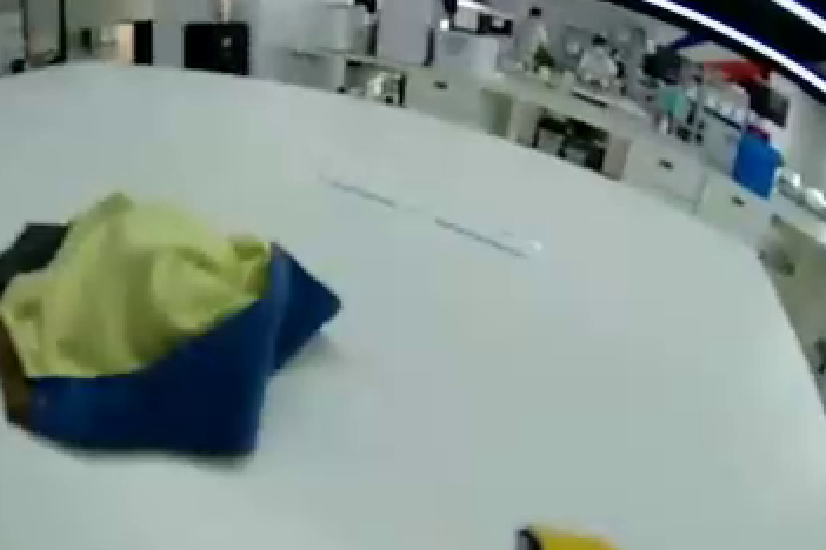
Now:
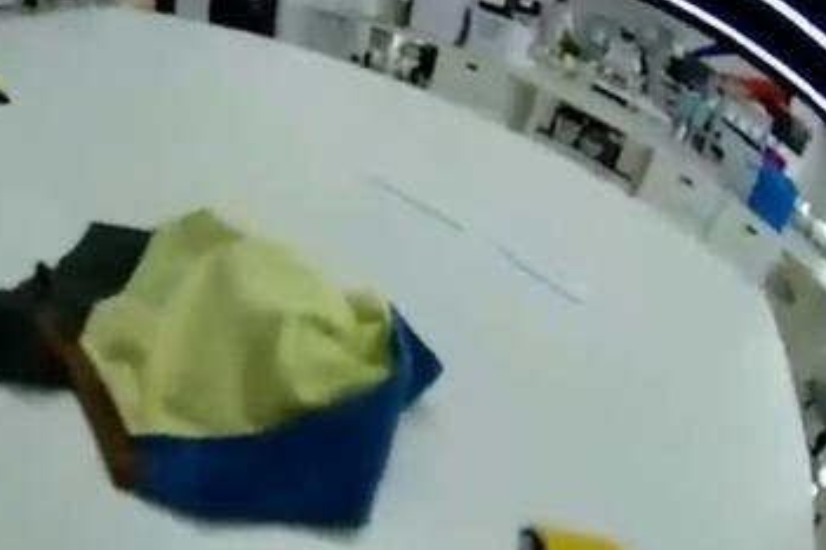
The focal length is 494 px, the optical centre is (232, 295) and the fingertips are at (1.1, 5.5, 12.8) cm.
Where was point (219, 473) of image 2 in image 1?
[105, 406]
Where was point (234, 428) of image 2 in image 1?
[122, 366]
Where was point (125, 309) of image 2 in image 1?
[38, 278]
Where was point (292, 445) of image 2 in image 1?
[173, 375]
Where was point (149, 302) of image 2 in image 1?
[57, 268]
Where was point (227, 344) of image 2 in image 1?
[112, 287]
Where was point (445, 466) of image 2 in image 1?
[354, 401]
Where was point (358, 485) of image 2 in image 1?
[239, 411]
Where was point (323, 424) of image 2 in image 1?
[199, 350]
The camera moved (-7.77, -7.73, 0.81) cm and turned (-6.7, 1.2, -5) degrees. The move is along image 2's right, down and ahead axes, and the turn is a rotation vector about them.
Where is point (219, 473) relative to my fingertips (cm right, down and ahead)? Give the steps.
Match in image 1: (105, 406)
Lens distortion: small
Without the rotation = (105, 406) rotated by (6.7, -1.2, 5) degrees = (90, 335)
Parallax in y = 335 − 473 = -138 px
Pixels from centre = 335 − 295 = 40 px
Depth = (focal length × move down − pixels from centre × move ahead) ÷ parallax = (494 × (-7.73) − 40 × 0.81) ÷ (-138) = (-3818.62 − 32.4) ÷ (-138) = -3851.02 ÷ (-138) = 27.9 cm
Right of the camera ≈ -0.8 cm
Down from the camera ≈ 10.5 cm
Offset = (right, down, depth) − fingertips = (-0.8, 10.5, 27.9) − (1.1, 5.5, 12.8) = (-1.9, 5.0, 15.1) cm
Between the fingers? no
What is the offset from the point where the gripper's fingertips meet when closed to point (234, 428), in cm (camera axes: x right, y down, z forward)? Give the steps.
Match in image 1: (122, 366)
Lens distortion: small
Without the rotation = (122, 366) rotated by (6.7, -1.2, 5) degrees = (109, 298)
Parallax in y = 298 − 428 = -130 px
Pixels from centre = 298 − 295 = 3 px
Depth = (focal length × move down − pixels from centre × move ahead) ÷ parallax = (494 × (-7.73) − 3 × 0.81) ÷ (-130) = (-3818.62 − 2.43) ÷ (-130) = -3821.05 ÷ (-130) = 29.4 cm
Right of the camera ≈ 0.1 cm
Down from the camera ≈ 8.1 cm
Offset = (right, down, depth) − fingertips = (0.1, 8.1, 29.4) − (1.1, 5.5, 12.8) = (-1.0, 2.6, 16.6) cm
Between the fingers? no
